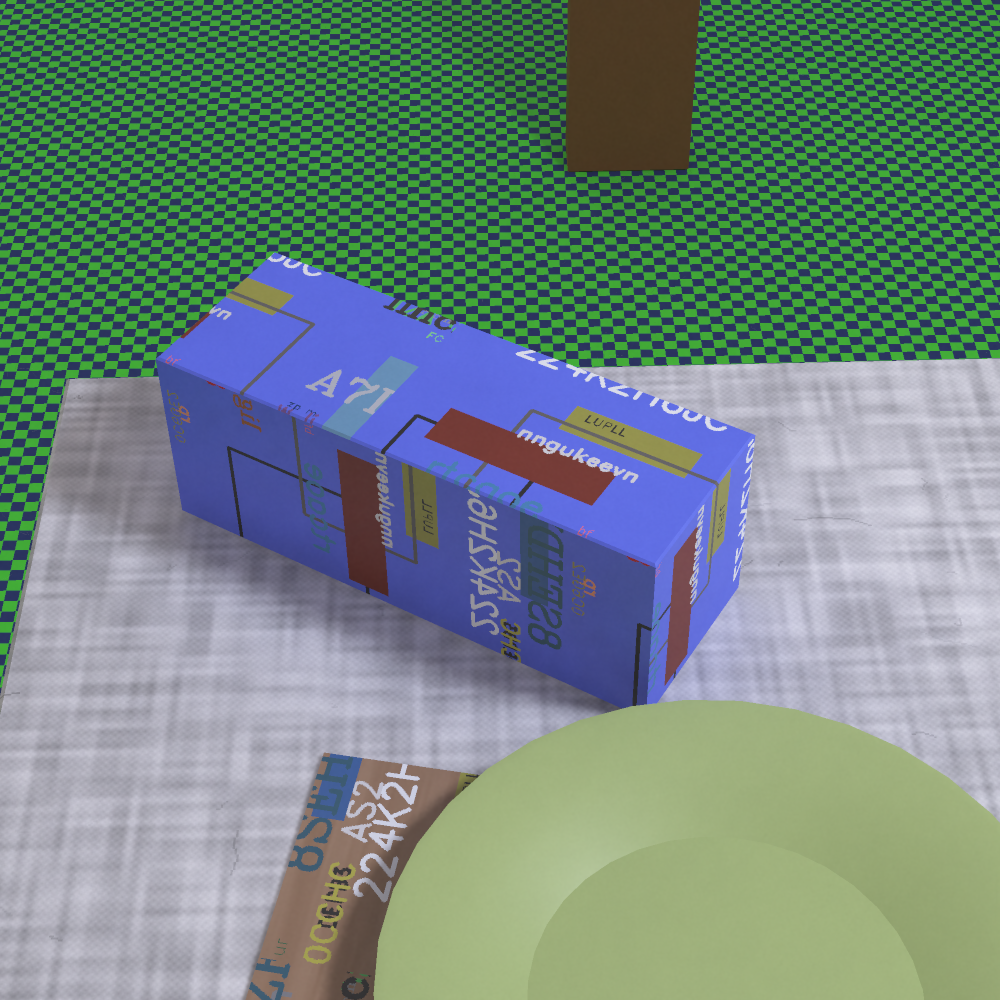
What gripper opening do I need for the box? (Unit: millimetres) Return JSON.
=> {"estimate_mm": 97}
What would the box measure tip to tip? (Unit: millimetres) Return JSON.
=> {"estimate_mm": 208}
